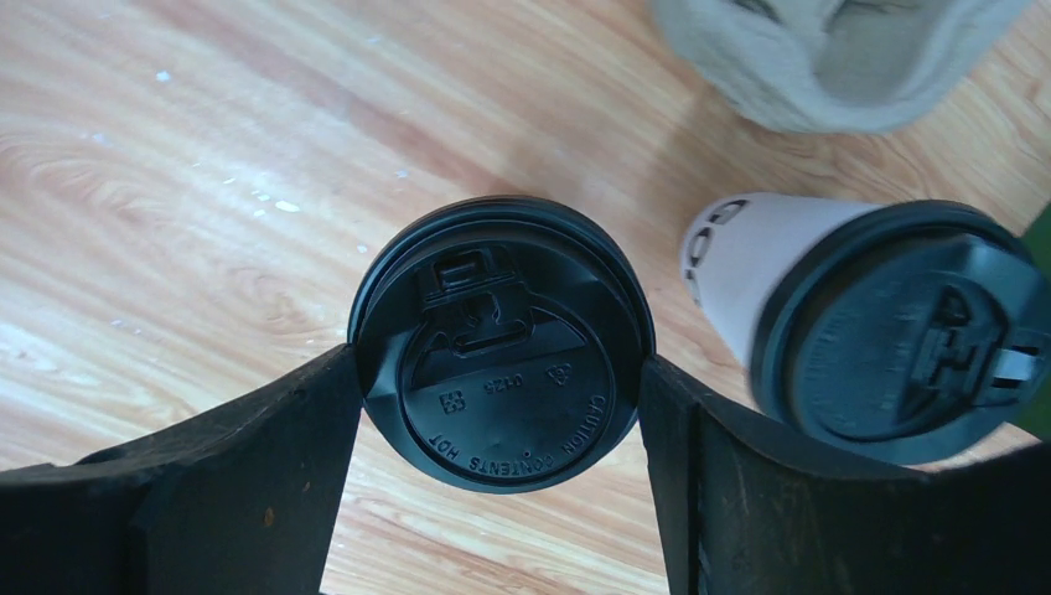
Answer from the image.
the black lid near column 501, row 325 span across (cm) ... 7.9
